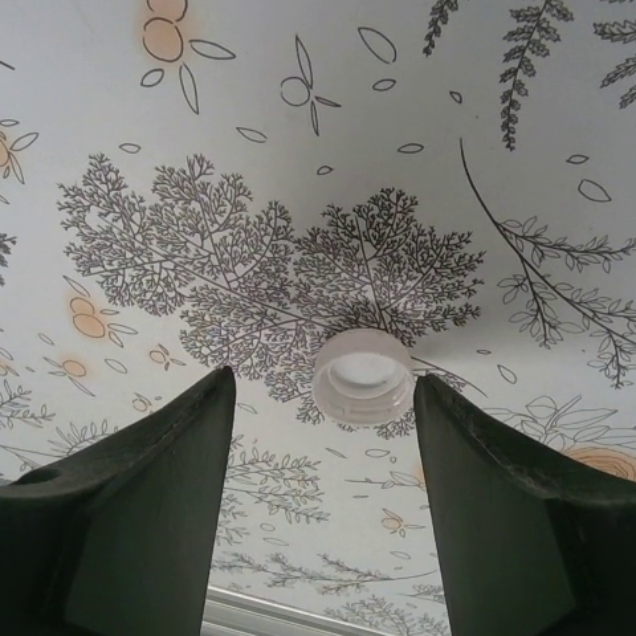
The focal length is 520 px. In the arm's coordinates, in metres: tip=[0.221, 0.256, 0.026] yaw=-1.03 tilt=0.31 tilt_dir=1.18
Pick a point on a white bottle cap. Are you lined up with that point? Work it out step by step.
White bottle cap: pixel (362, 375)
Spot straight below the gripper: (329, 364)
Offset right in the picture ~ 0.010 m
Offset up in the picture ~ -0.003 m
Picture right, in the arm's axes = (cos(yaw), sin(yaw)) = (cos(-1.03), sin(-1.03)) = (0.515, -0.857)
Picture up, in the arm's axes = (-sin(yaw), cos(yaw)) = (0.857, 0.515)
Move = offset right * picture right + offset up * picture up = 0.010 * (0.515, -0.857) + (-0.003) * (0.857, 0.515) = (0.003, -0.010) m
New position = tip + move = (0.221, 0.256) + (0.003, -0.010) = (0.224, 0.246) m
Length of the move = sqrt(0.003**2 + (-0.010)**2) = 0.010 m
Lined up (within 0.02 m)? 0.010 < 0.02, so yes
